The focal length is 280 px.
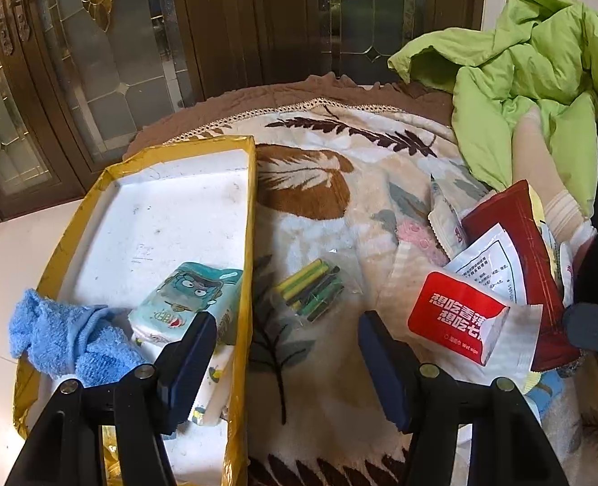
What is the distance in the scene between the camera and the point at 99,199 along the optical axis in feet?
0.825

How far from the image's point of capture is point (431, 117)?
0.369 m

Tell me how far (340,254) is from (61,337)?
0.715 feet

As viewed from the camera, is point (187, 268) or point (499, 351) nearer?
point (499, 351)

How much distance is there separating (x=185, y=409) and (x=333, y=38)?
36.82 inches

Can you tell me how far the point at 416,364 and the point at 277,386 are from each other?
111 mm

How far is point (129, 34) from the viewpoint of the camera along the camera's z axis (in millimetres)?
562

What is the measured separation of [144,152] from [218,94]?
0.665 metres

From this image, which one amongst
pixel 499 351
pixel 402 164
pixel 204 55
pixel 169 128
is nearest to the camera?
pixel 499 351

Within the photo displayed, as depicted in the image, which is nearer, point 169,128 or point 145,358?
point 145,358

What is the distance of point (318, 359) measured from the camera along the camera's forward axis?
17.2 centimetres

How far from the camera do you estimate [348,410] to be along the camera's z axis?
0.150 meters

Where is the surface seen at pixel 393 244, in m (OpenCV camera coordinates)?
(0.073, 0.001, 0.205)

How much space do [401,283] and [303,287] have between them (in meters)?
0.068

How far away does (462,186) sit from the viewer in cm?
29.0

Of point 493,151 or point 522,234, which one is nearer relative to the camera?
point 522,234

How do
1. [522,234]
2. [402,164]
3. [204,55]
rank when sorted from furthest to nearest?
[204,55] → [402,164] → [522,234]

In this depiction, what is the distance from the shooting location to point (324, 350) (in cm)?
17.6

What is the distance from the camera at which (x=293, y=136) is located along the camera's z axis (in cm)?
33.0

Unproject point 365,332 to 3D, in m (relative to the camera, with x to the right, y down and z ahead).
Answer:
(0.027, 0.036, 0.106)

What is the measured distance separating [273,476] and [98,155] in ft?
3.954

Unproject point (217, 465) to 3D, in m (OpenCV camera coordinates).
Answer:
(-0.048, 0.135, 0.123)

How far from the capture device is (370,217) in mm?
231
